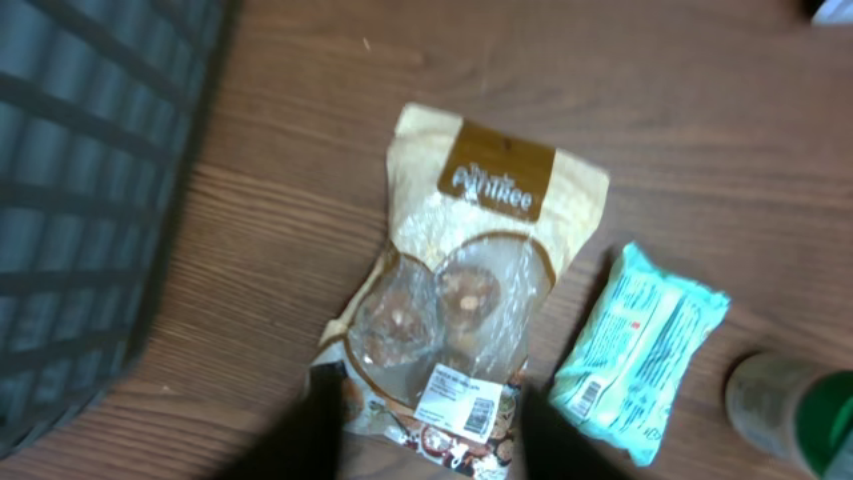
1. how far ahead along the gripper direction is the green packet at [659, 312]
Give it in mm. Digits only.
158
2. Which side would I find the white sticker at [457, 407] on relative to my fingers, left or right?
right
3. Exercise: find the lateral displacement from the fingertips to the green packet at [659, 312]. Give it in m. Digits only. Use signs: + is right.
0.149
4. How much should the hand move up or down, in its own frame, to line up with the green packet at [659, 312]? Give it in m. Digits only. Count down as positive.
0.091
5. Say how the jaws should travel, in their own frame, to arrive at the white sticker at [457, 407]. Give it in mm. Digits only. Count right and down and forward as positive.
19, 138, 124
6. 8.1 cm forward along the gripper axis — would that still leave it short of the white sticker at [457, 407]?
Yes.
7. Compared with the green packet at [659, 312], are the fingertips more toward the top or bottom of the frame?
Bottom.
